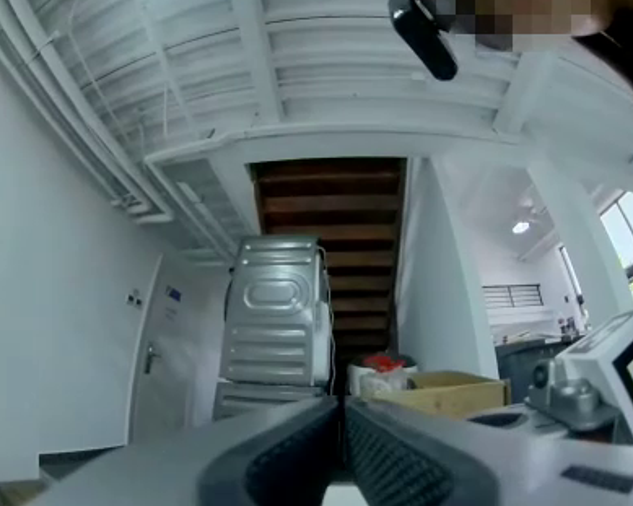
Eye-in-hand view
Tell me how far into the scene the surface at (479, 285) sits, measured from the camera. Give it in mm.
I'd say 1110 millimeters.
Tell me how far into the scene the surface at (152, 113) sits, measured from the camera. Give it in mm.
I'd say 1597 millimeters.
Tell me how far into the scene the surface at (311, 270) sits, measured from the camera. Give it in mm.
I'd say 1303 millimeters.
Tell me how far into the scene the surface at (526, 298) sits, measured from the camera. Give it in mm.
I'd say 4427 millimeters.
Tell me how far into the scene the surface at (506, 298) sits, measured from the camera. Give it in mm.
I'd say 4486 millimeters.
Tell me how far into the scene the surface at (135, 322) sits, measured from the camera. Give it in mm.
I'd say 2065 millimeters.
